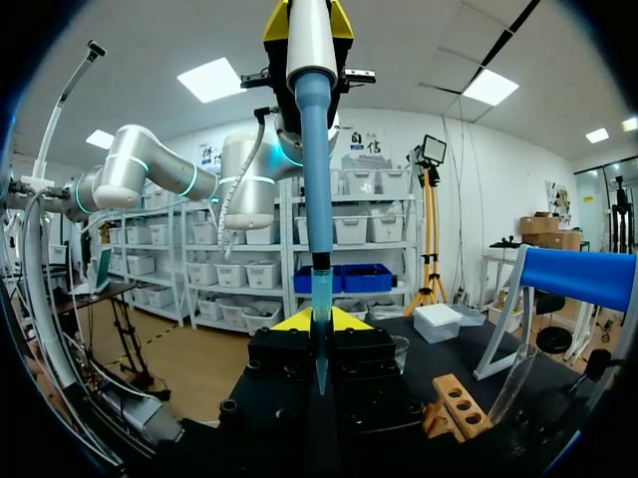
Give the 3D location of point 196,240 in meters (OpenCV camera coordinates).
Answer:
(-1.349, 0.082, 1.958)

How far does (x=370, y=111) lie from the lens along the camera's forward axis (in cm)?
232.8

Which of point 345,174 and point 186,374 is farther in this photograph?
point 345,174

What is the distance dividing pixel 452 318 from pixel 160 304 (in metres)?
2.995

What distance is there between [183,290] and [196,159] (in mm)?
1788

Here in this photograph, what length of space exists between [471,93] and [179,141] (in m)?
4.077

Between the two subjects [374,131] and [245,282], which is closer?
[245,282]

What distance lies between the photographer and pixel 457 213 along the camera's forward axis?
88.77 inches

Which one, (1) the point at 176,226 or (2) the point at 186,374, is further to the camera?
(1) the point at 176,226

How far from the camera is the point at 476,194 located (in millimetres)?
2255

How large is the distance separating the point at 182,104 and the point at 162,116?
442 millimetres

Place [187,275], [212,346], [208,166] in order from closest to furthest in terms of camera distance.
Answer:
[212,346], [187,275], [208,166]

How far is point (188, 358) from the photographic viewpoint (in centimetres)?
130.5

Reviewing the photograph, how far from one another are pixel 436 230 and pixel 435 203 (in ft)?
0.890

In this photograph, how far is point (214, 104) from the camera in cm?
197.3

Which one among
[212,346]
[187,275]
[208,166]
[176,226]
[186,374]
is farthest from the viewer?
[208,166]

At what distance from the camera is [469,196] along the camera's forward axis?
7.415 feet

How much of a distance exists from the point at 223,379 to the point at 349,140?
2.703 metres

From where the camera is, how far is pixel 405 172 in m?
1.752

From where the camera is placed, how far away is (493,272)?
86.79 inches

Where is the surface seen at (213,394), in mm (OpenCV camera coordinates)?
(-733, 1087, 948)

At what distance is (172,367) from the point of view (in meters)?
1.106

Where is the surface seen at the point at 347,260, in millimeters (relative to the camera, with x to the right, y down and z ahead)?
(269, 308, 2329)
